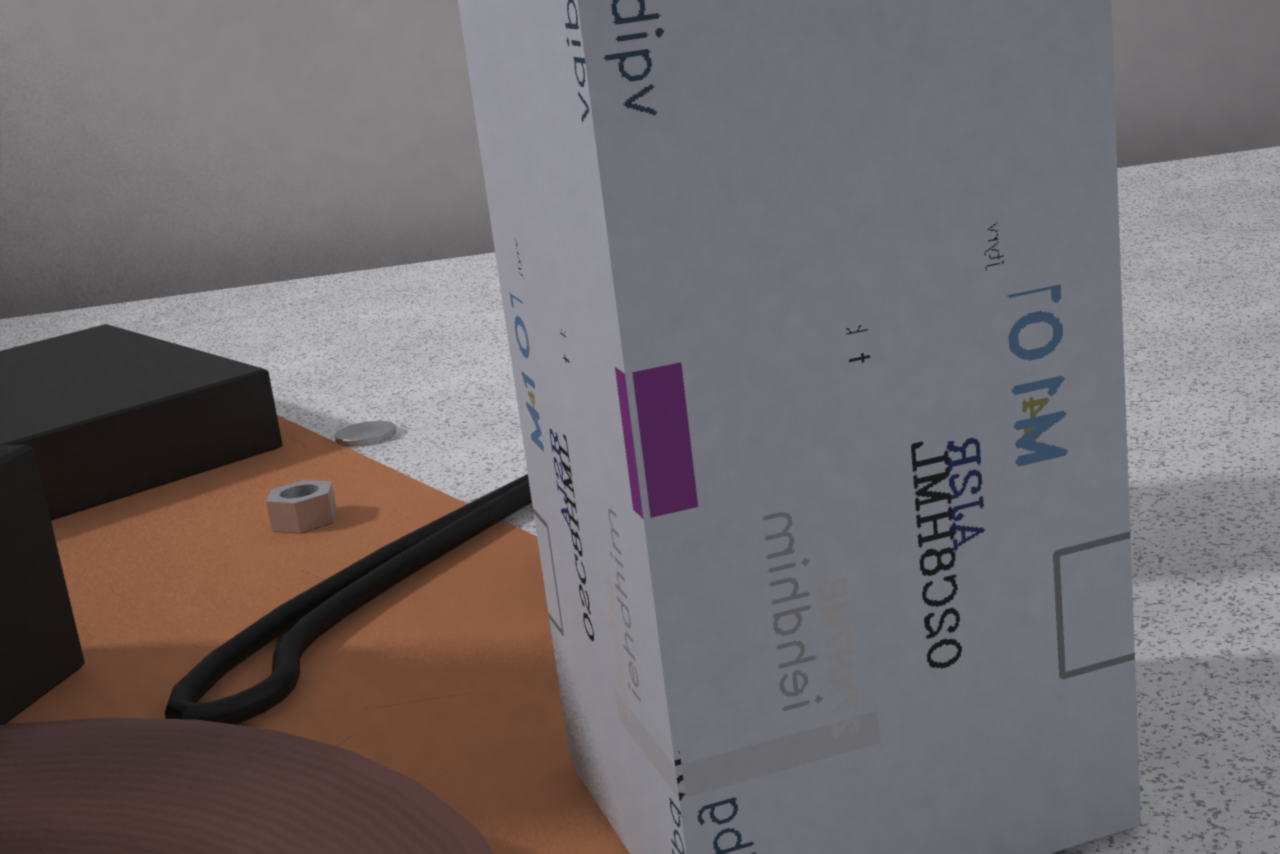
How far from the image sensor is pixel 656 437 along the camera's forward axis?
0.706ft

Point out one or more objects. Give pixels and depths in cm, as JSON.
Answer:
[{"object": "coin", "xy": [365, 433], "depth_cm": 50.6}]

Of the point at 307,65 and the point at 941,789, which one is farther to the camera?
the point at 307,65

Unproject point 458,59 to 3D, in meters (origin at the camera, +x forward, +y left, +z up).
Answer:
(0.783, 0.084, 0.171)

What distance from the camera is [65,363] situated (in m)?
0.541

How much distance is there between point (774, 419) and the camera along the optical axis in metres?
0.220

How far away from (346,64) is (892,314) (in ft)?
1.977

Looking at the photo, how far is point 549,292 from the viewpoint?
241 millimetres

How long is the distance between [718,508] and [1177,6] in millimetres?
669

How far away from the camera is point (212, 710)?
32.6cm

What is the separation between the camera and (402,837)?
249mm

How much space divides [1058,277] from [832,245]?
0.034m

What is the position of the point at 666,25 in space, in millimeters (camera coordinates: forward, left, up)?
(202, -3, 48)

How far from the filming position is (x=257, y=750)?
0.917 feet

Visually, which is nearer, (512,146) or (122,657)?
(512,146)

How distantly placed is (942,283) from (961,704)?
2.42 inches

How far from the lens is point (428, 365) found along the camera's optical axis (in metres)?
0.586

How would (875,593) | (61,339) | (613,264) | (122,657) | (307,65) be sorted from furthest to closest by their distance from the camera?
(307,65) > (61,339) > (122,657) > (875,593) > (613,264)
